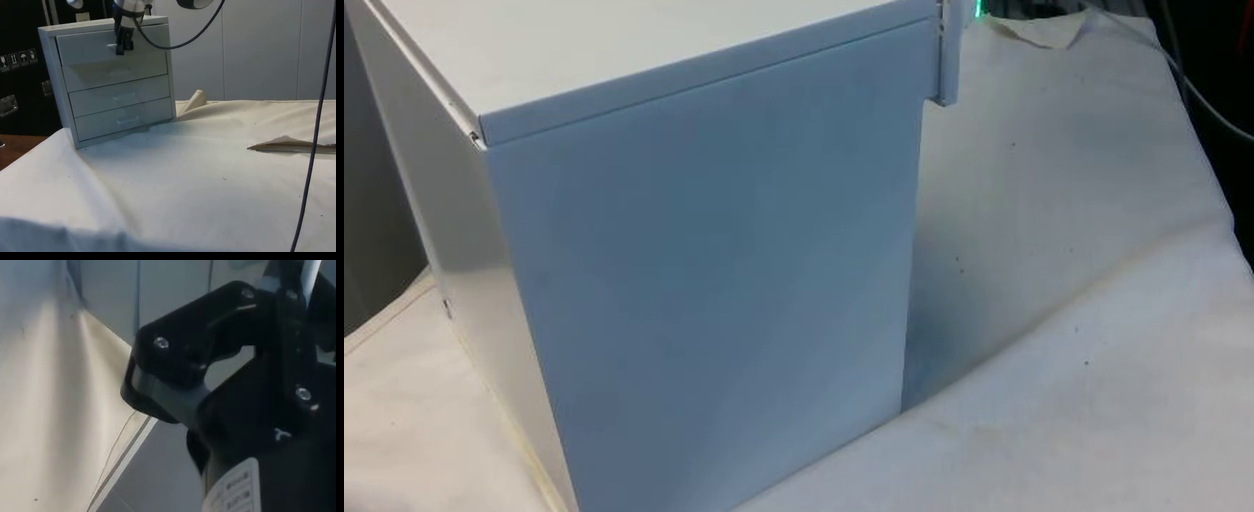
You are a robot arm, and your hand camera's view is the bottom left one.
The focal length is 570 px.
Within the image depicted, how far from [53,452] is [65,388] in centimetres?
9.1

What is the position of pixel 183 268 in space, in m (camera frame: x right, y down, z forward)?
(0.010, -0.082, 0.398)

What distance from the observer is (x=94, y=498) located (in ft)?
2.39

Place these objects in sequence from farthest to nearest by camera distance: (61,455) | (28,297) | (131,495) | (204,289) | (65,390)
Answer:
(131,495)
(61,455)
(65,390)
(28,297)
(204,289)

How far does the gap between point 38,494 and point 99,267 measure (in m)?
0.30

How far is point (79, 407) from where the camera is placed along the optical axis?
60.5 centimetres

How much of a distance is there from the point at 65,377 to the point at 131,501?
950mm

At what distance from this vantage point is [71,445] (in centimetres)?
63.9

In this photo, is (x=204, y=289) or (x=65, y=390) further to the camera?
(x=65, y=390)

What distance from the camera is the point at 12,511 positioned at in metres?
0.65

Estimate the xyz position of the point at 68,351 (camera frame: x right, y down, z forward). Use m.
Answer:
(-0.094, -0.033, 0.553)

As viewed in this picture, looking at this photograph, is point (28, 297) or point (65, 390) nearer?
point (28, 297)

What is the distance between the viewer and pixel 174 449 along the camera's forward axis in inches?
56.38

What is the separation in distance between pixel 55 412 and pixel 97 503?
0.630ft

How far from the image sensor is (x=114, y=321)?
498mm

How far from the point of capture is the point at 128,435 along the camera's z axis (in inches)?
28.45

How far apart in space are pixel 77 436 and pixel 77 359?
0.11 m

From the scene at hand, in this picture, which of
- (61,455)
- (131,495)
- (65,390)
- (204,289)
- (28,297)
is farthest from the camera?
(131,495)

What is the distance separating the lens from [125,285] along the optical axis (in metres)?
0.46

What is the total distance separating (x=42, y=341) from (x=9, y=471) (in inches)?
6.22

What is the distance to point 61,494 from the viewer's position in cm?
68.5

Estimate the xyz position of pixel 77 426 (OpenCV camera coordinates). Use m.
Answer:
(-0.095, 0.042, 0.622)

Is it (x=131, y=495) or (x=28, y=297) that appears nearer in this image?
(x=28, y=297)
